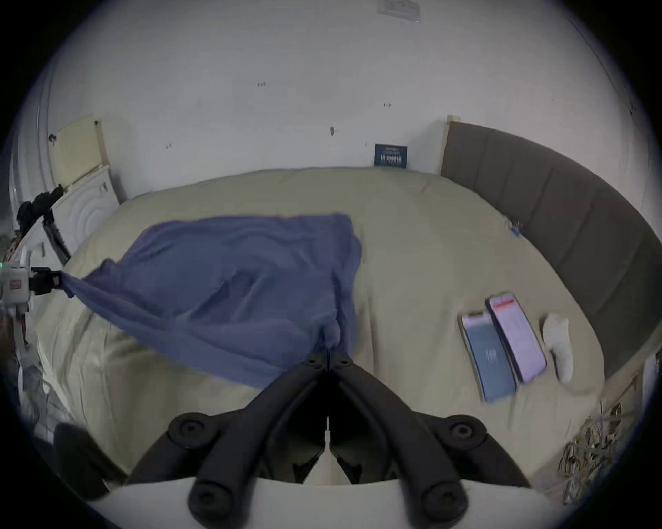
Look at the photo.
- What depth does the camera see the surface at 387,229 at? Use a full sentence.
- The surface at 387,229 lies at roughly 0.424 metres from the camera.
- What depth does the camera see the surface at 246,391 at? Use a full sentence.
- The surface at 246,391 lies at roughly 0.172 metres from the camera.
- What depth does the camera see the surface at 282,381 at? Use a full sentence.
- The surface at 282,381 lies at roughly 0.075 metres from the camera.
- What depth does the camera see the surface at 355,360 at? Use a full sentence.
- The surface at 355,360 lies at roughly 0.217 metres from the camera.
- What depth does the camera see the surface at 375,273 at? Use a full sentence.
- The surface at 375,273 lies at roughly 0.323 metres from the camera.
